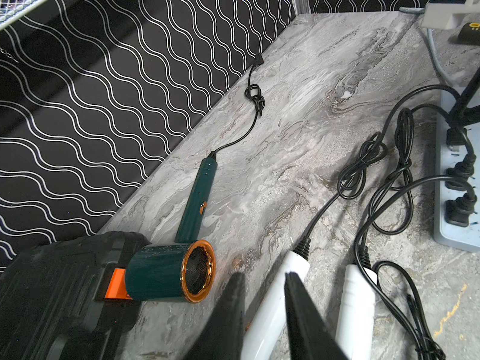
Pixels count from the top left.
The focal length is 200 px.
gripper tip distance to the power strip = 25 cm
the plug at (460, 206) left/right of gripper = Right
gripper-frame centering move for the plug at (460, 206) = 21 cm right, 4 cm down
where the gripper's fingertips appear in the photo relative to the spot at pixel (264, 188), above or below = Below
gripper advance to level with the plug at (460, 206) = 11 cm
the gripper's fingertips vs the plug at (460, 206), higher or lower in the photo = Lower
